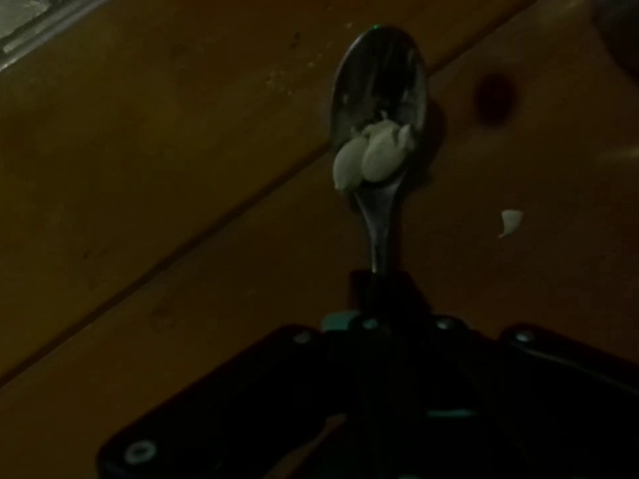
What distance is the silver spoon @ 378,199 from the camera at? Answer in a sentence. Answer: The depth is 16.8 cm.
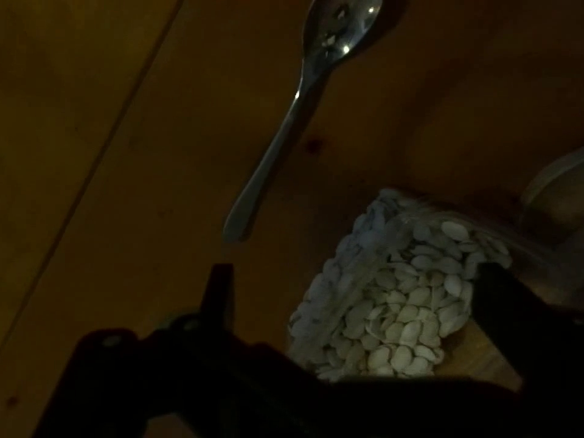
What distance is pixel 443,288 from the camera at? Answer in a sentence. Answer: The depth is 30.7 cm.
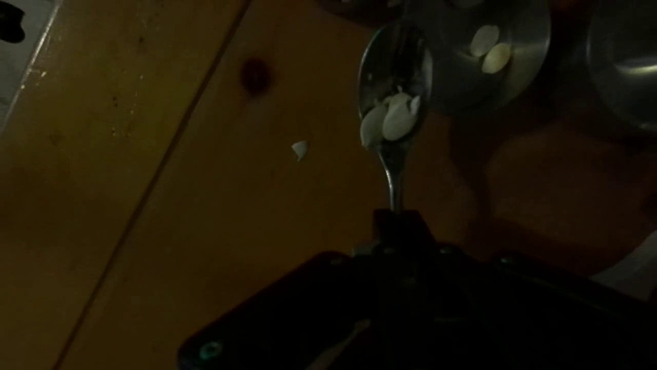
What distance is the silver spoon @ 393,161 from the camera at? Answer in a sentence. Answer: The depth is 15.9 cm.
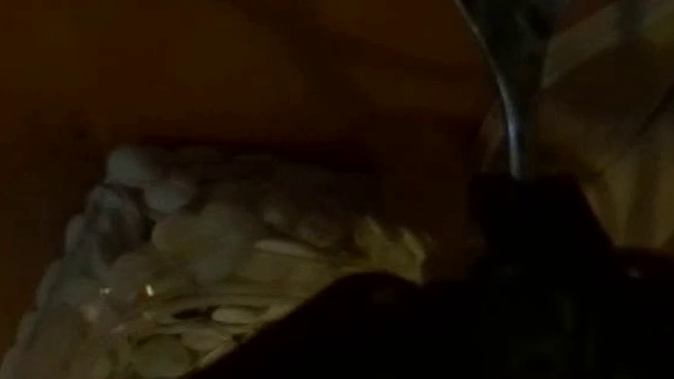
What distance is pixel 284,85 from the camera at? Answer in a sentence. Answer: The depth is 23.9 cm.
